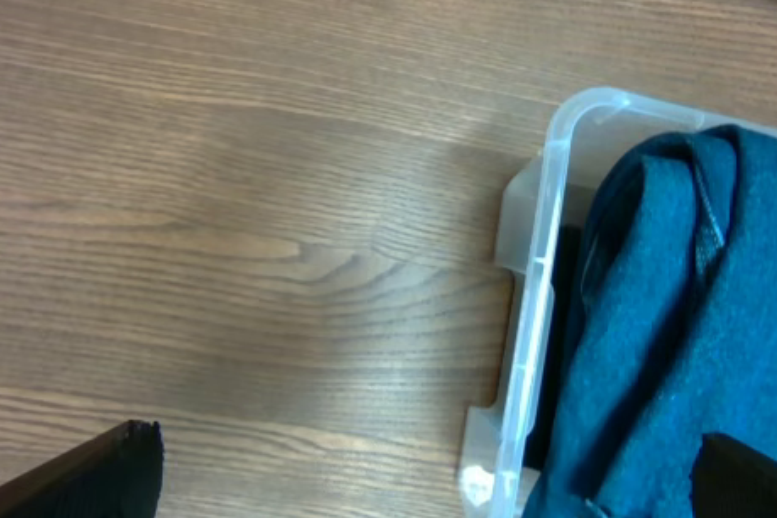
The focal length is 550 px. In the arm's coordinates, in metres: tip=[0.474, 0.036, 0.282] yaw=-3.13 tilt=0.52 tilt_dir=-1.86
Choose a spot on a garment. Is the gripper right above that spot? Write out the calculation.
Garment: at (765, 327)
Where the gripper would land: (353, 322)
Error right in the image ≈ 0.203 m
Error up in the image ≈ 0.007 m
Image right, in the arm's axes = (cos(yaw), sin(yaw)) = (cos(-3.13), sin(-3.13)) = (-1.000, -0.012)
Image up, in the arm's axes = (-sin(yaw), cos(yaw)) = (0.012, -1.000)
Move = error right × image right + error up × image up = 0.203 × (-1.000, -0.012) + 0.007 × (0.012, -1.000) = (-0.203, -0.009) m
Goal = tip + move = (0.474, 0.036) + (-0.203, -0.009) = (0.271, 0.027) m
Length of the move = √((-0.203)² + (-0.009)²) = 0.203 m
Lined up (within 0.02 m)? 0.203 ≥ 0.02, so no
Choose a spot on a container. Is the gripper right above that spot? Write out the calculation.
Container: at (608, 119)
Where the gripper would land: (353, 322)
Error right in the image ≈ 0.119 m
Error up in the image ≈ 0.111 m
Image right, in the arm's axes = (cos(yaw), sin(yaw)) = (cos(-3.13), sin(-3.13)) = (-1.000, -0.012)
Image up, in the arm's axes = (-sin(yaw), cos(yaw)) = (0.012, -1.000)
Move = error right × image right + error up × image up = 0.119 × (-1.000, -0.012) + 0.111 × (0.012, -1.000) = (-0.118, -0.112) m
Goal = tip + move = (0.474, 0.036) + (-0.118, -0.112) = (0.356, -0.076) m
Length of the move = √((-0.118)² + (-0.112)²) = 0.163 m
Lined up (within 0.02 m)? 0.163 ≥ 0.02, so no
